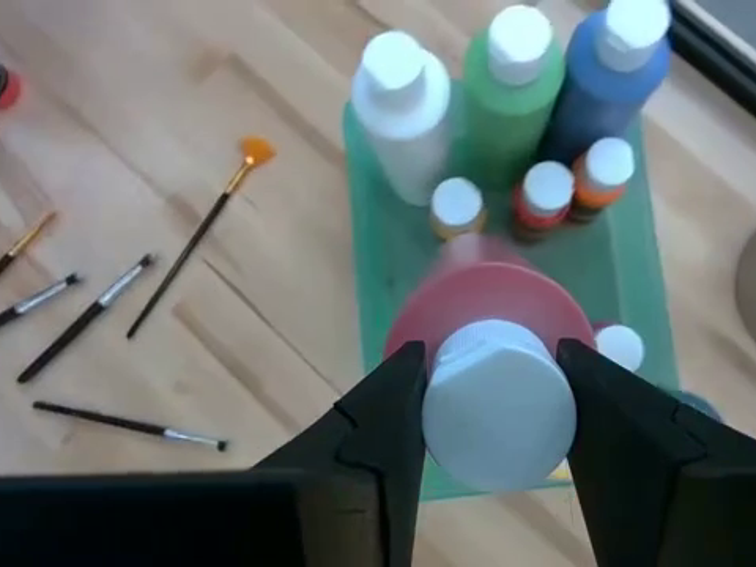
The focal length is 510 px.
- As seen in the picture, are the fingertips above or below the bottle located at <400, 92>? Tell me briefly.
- In the picture, the fingertips are below the bottle located at <400, 92>.
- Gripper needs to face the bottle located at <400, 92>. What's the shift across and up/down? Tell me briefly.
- Approximately 34 mm to the left and 54 mm up.
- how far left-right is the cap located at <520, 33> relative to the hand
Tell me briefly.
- Estimate: 19 mm to the right.
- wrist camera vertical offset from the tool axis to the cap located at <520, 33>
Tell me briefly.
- It's 78 mm up.
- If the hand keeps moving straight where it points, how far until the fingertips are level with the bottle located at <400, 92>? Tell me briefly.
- Roughly 144 mm ahead of the tips.
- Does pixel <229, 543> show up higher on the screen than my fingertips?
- No.
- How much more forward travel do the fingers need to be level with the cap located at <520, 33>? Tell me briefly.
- Around 150 mm to go.
